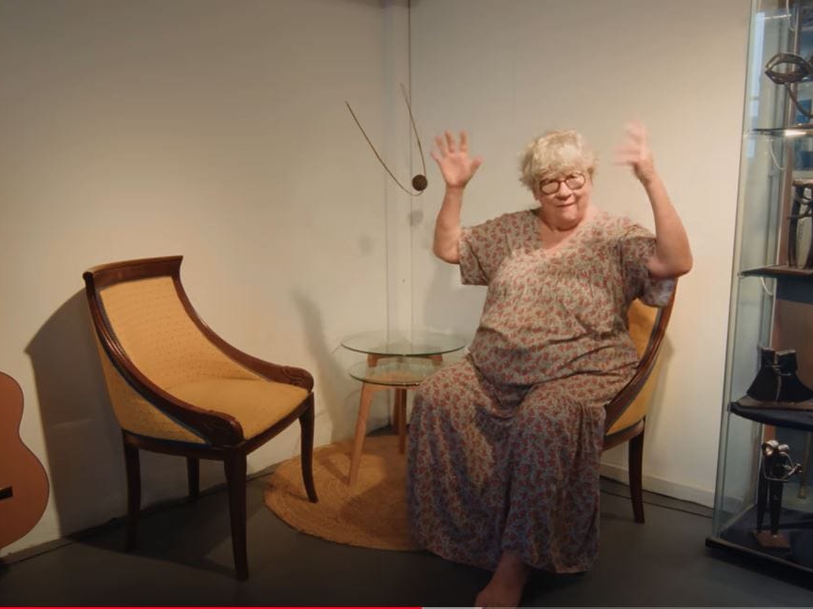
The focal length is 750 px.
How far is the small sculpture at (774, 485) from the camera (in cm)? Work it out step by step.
Edges: (782, 442), (774, 549)
Real size ≈ 32.6 cm
Apparent size = √((782 − 774)² + (549 − 442)²) = 107 px
Depth = focal length × real size ÷ apparent size = 750 × 32.6 ÷ 107 = 228.5 cm
